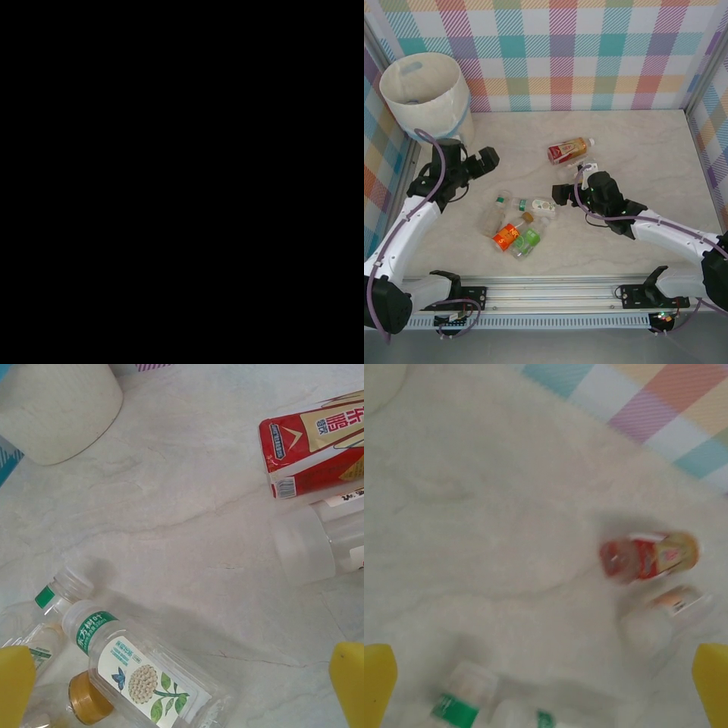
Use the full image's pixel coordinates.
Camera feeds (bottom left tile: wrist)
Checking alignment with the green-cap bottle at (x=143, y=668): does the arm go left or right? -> Left.
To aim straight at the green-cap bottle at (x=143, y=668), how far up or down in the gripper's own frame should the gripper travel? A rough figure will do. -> Down 92 millimeters.
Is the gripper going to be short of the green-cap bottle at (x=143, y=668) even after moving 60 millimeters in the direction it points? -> Yes.
